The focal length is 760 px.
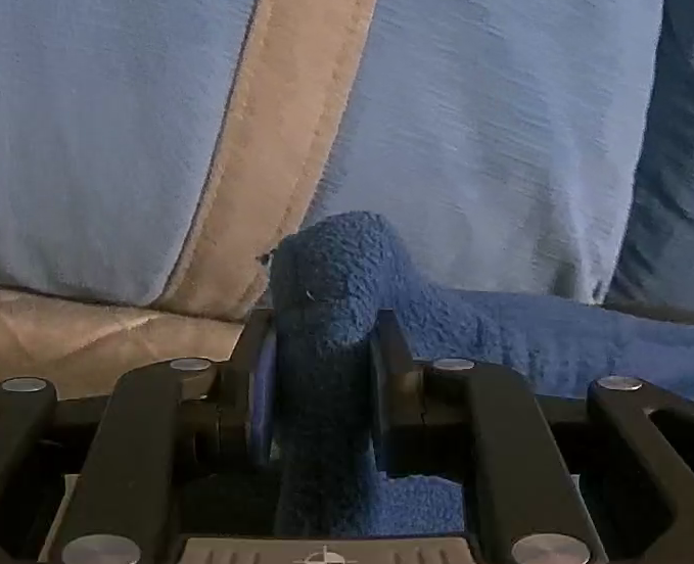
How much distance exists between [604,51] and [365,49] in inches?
4.55

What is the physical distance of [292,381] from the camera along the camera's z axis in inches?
5.08

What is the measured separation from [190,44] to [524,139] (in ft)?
0.469

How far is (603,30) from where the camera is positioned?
0.304 meters

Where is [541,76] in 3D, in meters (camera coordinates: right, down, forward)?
(0.081, -0.084, 0.297)

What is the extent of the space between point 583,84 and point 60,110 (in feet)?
0.701

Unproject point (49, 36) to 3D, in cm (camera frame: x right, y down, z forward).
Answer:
(-10.1, -8.0, 22.9)

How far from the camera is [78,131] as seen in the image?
24.9 cm

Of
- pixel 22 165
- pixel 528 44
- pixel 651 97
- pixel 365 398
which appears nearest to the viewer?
pixel 365 398

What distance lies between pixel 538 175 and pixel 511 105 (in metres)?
0.034

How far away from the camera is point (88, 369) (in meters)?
0.294

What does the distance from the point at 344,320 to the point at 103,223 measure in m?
0.170

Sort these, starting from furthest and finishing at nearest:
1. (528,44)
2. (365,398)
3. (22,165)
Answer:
(528,44), (22,165), (365,398)

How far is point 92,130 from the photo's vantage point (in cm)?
25.0

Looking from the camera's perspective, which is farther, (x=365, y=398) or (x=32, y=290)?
(x=32, y=290)

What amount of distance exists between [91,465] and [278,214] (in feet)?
0.715

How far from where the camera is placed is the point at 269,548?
0.218 feet

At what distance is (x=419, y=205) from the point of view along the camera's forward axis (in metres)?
0.305

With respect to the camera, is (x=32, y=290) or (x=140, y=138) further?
(x=32, y=290)

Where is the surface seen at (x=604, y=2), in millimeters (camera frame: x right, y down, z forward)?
(115, -119, 301)

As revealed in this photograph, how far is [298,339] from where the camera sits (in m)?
0.131

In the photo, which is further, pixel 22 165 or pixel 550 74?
pixel 550 74

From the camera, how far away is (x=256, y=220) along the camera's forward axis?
0.949 feet
